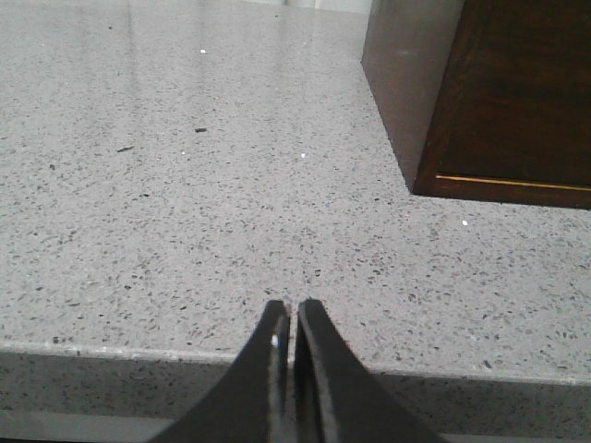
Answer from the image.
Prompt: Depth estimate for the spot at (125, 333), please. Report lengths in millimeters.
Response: 173 mm

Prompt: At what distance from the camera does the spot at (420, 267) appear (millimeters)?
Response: 217 mm

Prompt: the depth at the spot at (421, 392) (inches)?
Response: 6.8 in

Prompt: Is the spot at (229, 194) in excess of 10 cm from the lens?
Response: yes

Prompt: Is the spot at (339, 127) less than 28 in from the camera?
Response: yes

